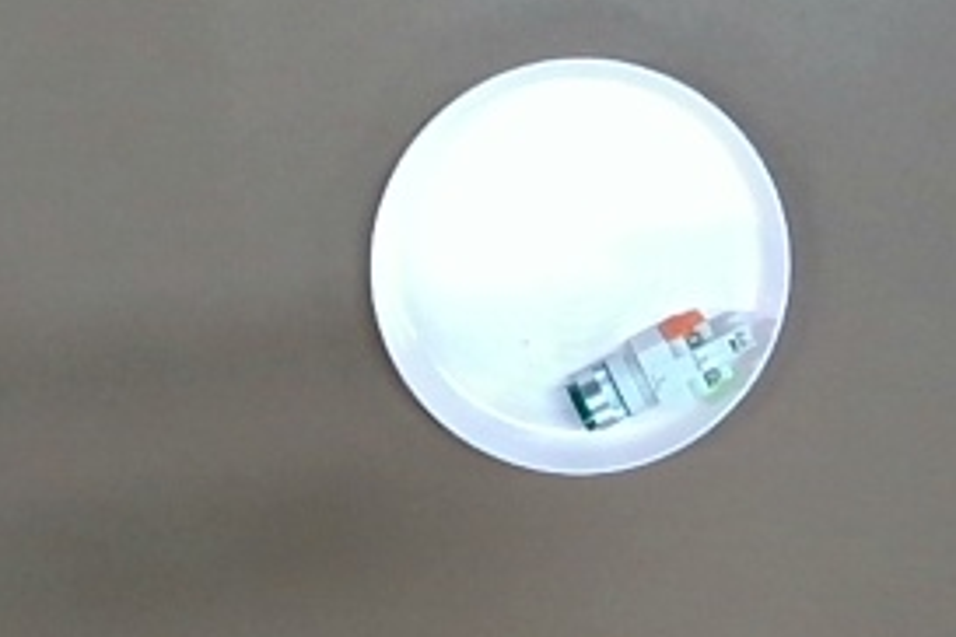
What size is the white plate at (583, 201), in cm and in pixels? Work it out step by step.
Actual size: about 18.5 cm
Opposite edges: (372, 267), (789, 267)
Size in the image = 789 - 372 = 417 px
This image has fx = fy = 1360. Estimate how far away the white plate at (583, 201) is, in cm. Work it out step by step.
Depth = focal length * actual size / size in the image = 1360 * 18.5 / 417 = 60.3 cm
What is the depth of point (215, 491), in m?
0.633
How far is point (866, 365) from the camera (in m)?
0.619
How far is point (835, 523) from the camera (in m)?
0.628
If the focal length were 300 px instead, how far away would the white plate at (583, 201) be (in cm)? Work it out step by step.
Depth = focal length * actual size / size in the image = 300 * 18.5 / 417 = 13.3 cm
